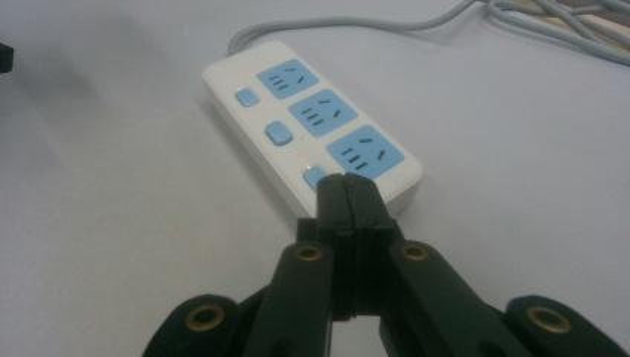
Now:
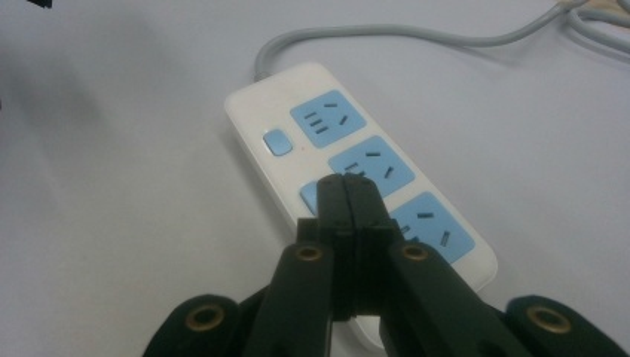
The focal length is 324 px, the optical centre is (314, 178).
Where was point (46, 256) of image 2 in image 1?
[49, 202]
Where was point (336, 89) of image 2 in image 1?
[294, 58]
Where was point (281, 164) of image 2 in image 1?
[250, 112]
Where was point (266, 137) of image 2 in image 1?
[237, 94]
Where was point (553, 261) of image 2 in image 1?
[476, 181]
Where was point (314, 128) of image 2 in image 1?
[276, 86]
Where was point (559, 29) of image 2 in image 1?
[482, 17]
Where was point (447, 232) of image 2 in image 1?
[383, 151]
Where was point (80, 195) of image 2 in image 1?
[78, 155]
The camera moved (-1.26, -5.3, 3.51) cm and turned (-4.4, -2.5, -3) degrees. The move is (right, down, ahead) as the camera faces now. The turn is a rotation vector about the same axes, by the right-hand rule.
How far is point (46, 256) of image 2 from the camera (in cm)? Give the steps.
Match in image 1: (49, 202)
Lens distortion: small
Without the rotation = (49, 202) rotated by (4.4, 2.5, 3) degrees = (72, 164)
Disparity in y = 164 - 256 = -92 px
Pixels from centre = 164 - 178 = -14 px
Depth = (focal length * move down - pixels from centre * move ahead) / disparity = (324 * (-5.3) - (-14) * 3.51) / (-92) = (-1717.2 - (-49.14)) / (-92) = -1668.06 / (-92) = 18.1 cm
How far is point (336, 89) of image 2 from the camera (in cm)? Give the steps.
Match in image 1: (294, 58)
Lens distortion: small
Without the rotation = (294, 58) rotated by (4.4, 2.5, 3) degrees = (315, 28)
Disparity in y = 28 - 89 = -61 px
Pixels from centre = 28 - 178 = -150 px
Depth = (focal length * move down - pixels from centre * move ahead) / disparity = (324 * (-5.3) - (-150) * 3.51) / (-61) = (-1717.2 - (-526.5)) / (-61) = -1190.7 / (-61) = 19.5 cm
